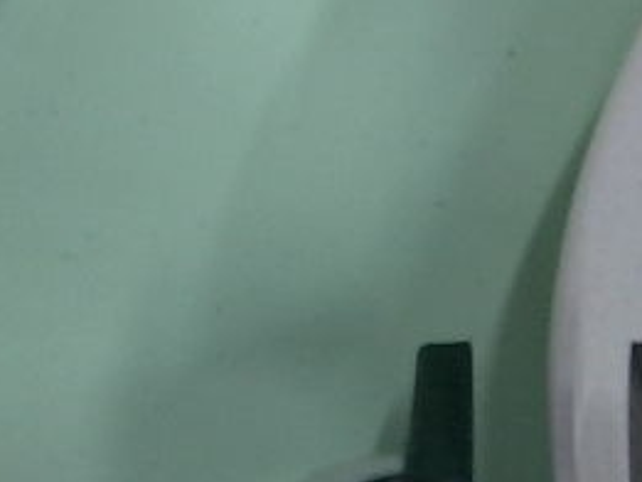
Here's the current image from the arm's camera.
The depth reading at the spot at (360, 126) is 153 mm.
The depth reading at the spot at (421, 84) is 153 mm.
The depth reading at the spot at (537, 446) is 167 mm.
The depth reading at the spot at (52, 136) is 148 mm.
